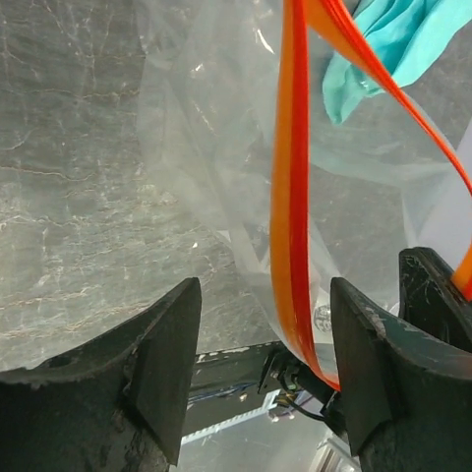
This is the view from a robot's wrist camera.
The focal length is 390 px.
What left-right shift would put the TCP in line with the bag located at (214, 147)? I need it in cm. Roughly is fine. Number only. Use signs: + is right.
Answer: -4
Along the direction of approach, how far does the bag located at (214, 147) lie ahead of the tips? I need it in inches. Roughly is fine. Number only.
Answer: 7
